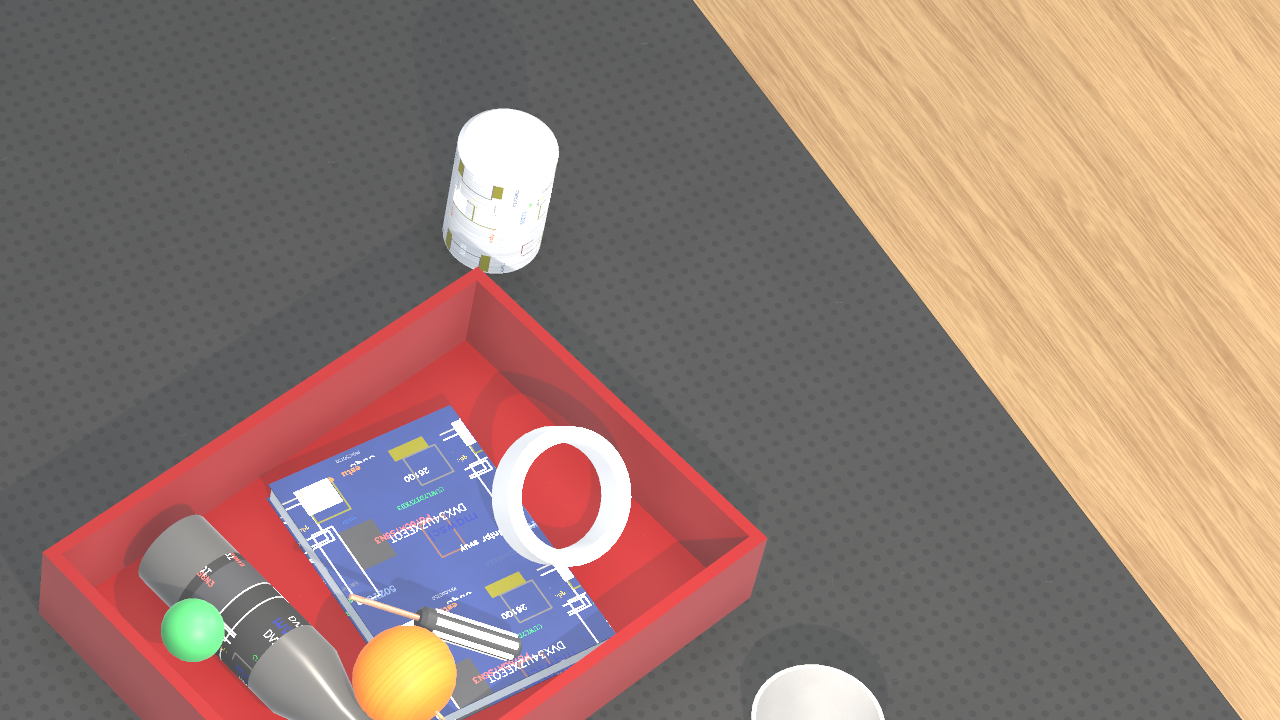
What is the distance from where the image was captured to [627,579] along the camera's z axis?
122.76 inches

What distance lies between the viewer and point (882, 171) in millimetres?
4369

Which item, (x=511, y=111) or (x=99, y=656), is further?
(x=511, y=111)

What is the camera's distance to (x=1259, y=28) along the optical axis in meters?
4.557

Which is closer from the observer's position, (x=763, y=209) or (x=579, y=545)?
(x=579, y=545)

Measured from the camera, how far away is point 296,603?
3.066 meters

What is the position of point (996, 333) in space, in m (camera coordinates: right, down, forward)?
(0.345, -0.026, 4.267)

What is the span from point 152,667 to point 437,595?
228 millimetres

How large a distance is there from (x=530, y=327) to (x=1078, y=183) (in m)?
1.359

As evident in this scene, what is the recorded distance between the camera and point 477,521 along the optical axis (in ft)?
10.195

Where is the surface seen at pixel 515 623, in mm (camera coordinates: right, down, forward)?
(-86, 183, 3061)

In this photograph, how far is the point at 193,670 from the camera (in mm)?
3022

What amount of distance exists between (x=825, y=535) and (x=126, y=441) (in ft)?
1.652

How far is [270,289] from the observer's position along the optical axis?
127.14 inches

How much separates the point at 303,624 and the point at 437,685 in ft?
0.365

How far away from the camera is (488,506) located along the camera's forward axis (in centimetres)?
311.7

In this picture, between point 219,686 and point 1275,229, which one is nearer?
point 219,686
